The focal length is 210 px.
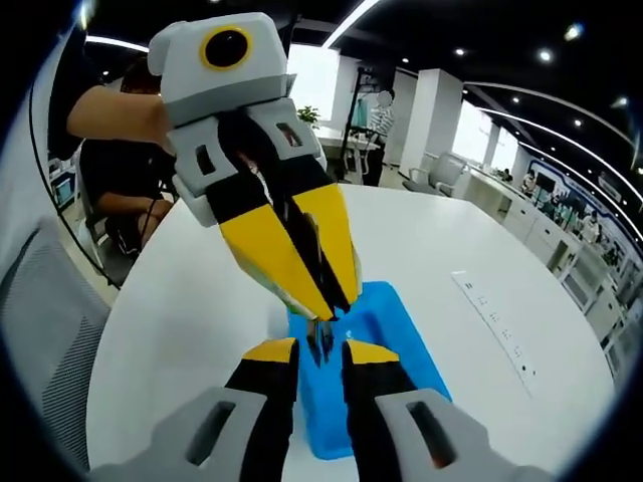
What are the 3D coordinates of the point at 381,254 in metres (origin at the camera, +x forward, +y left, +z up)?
(0.378, -0.107, -0.017)

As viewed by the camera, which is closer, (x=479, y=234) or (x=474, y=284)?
(x=474, y=284)

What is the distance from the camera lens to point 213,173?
80mm

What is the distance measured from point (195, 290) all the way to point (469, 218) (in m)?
0.846

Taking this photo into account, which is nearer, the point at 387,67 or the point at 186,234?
the point at 186,234

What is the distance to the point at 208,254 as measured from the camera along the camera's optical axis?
1.016 ft

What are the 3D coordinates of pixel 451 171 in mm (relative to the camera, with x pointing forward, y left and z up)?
(2029, -1498, 860)

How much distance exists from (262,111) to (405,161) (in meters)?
4.579

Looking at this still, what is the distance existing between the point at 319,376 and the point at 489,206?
3523mm

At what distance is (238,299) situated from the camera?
25.0 cm

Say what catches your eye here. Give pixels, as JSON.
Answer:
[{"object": "thin dark tweezers", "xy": [318, 338]}]

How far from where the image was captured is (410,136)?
3688 millimetres

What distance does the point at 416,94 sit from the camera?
3.235 m

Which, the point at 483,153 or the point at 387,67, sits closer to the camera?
the point at 387,67

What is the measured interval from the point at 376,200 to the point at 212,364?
569 mm

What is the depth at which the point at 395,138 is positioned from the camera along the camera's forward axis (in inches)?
161.81

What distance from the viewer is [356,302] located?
0.244 m

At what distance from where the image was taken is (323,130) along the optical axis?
113.20 inches
